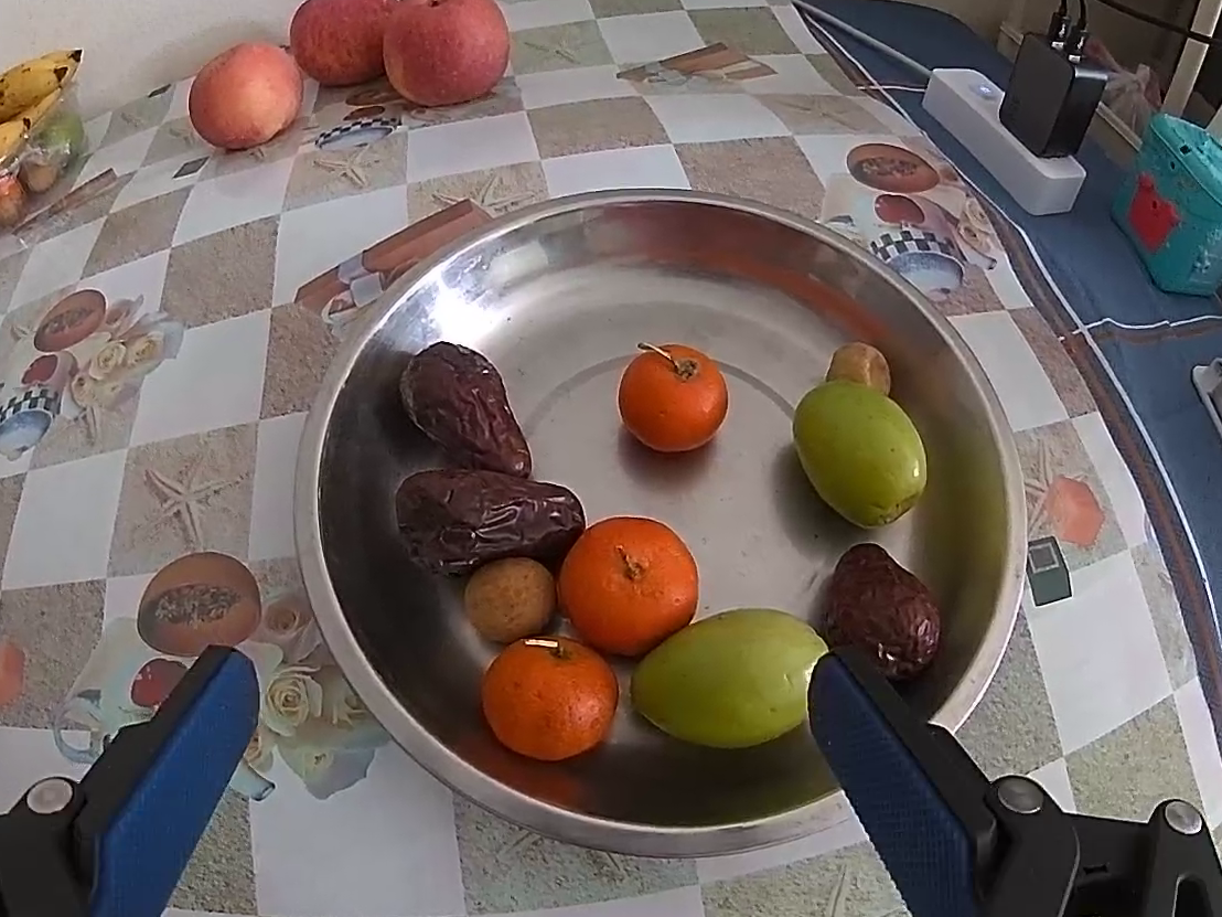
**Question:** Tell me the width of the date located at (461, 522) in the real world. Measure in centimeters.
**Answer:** 2.6

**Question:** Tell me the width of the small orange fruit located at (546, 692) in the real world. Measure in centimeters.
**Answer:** 3.5

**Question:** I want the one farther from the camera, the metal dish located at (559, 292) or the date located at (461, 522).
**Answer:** metal dish

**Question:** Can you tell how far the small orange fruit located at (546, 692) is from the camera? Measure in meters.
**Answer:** 0.162

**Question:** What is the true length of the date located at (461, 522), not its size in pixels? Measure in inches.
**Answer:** 2.1

